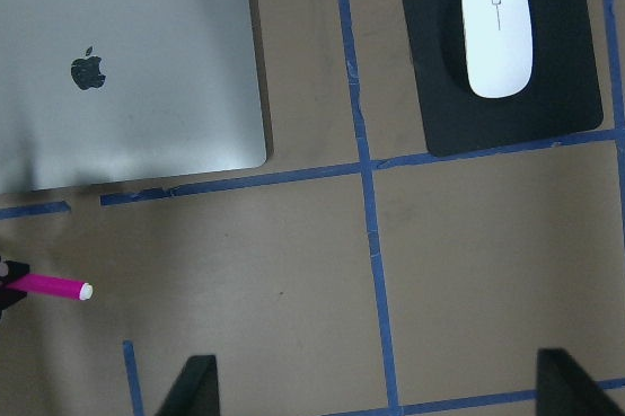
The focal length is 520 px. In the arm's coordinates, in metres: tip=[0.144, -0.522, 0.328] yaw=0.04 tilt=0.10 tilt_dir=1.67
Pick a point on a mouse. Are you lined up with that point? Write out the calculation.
Mouse: at (498, 18)
Going straight down, the gripper lands at: (351, 230)
Gap right in the picture ≈ 0.130 m
Gap up in the picture ≈ 0.186 m
Picture right, in the arm's axes = (cos(yaw), sin(yaw)) = (cos(0.04), sin(0.04)) = (0.999, 0.040)
Picture up, in the arm's axes = (-sin(yaw), cos(yaw)) = (-0.040, 0.999)
Move = gap right · picture right + gap up · picture up = 0.130 · (0.999, 0.040) + 0.186 · (-0.040, 0.999) = (0.122, 0.191) m
New position = tip + move = (0.144, -0.522) + (0.122, 0.191) = (0.266, -0.331) m
Distance to move = √(0.122² + 0.191²) = 0.227 m
Lined up (within 0.02 m)? 0.227 ≥ 0.02, so no
